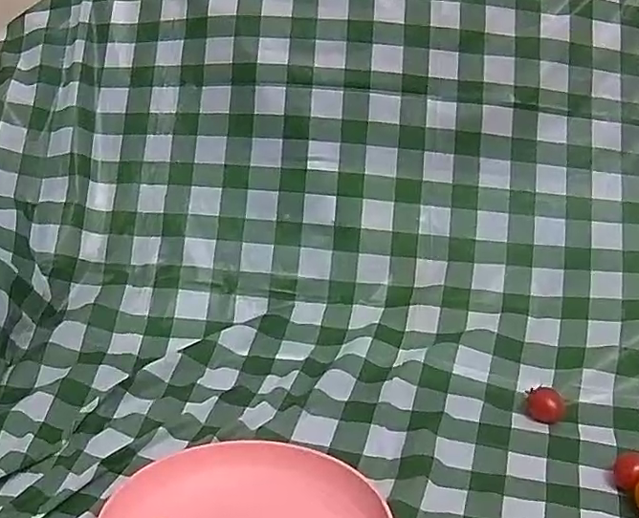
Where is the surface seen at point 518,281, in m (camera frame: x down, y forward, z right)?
(0.018, 0.716, 0.204)

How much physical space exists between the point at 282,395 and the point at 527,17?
491 mm

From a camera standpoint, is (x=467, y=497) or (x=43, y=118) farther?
(x=43, y=118)

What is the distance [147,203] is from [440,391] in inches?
14.73

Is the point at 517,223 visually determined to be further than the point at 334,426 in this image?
Yes

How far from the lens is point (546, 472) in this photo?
534 mm

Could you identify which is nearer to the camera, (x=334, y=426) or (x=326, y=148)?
(x=334, y=426)

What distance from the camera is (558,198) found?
736 millimetres

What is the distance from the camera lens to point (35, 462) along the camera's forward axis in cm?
52.5

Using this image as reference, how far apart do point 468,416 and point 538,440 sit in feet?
0.213

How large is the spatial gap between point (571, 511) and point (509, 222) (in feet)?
1.111

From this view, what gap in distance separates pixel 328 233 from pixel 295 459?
0.306 meters

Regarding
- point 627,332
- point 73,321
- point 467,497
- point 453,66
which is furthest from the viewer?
point 453,66

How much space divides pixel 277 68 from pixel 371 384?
36.7cm

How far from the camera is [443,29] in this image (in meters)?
0.758

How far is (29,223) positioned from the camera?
0.713 m

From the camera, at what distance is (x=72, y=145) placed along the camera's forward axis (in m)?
0.761

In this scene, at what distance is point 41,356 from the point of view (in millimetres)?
658

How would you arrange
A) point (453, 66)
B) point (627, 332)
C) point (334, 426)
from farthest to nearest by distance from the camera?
point (453, 66), point (627, 332), point (334, 426)

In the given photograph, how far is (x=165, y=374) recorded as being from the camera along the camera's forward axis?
0.646 metres

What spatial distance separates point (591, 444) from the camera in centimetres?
56.7

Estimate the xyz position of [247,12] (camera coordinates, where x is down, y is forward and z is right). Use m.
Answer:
(-0.285, 0.783, -0.076)

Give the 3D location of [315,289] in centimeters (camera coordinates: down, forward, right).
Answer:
(3.2, 75.8, -0.5)
